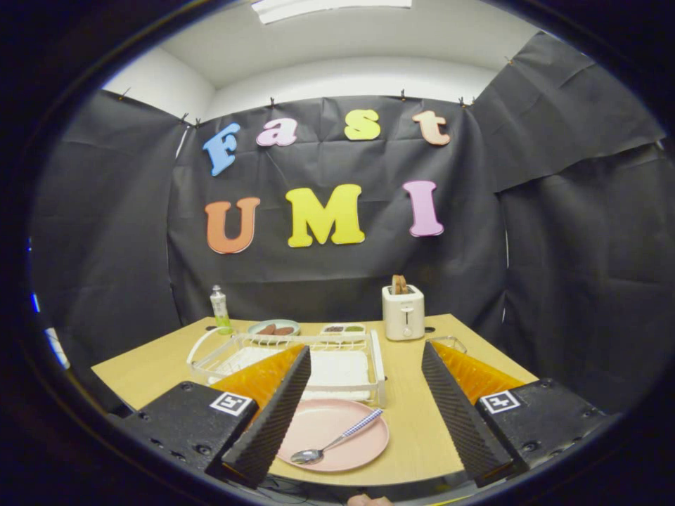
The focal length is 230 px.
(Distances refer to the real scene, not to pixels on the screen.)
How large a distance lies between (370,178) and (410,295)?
663 millimetres

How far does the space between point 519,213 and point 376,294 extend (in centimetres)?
80.5

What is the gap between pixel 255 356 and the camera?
0.54m

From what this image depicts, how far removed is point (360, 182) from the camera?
3.291ft

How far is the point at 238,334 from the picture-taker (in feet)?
1.89

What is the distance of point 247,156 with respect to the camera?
40.26 inches

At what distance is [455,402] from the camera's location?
6.7 centimetres

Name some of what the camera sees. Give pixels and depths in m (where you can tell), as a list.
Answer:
- white wire dish rack [333,351]
- small bottle [219,309]: 0.736 m
- green dish [273,327]: 0.809 m
- wooden table [414,414]: 0.276 m
- small wire basket [449,342]
- pink plate [326,429]

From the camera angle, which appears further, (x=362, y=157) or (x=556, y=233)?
(x=362, y=157)

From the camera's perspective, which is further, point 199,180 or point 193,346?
point 199,180

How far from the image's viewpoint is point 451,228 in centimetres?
96.0

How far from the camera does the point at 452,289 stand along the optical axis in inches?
37.04

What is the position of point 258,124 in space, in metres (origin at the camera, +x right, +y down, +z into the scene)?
(-0.481, -0.835, 1.027)

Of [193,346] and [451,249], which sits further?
[451,249]

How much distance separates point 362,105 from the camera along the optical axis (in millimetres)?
1016

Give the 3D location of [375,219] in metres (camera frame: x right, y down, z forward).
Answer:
(0.165, -0.172, 0.995)

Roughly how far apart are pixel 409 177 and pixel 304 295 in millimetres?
799

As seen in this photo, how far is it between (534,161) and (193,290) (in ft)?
5.79
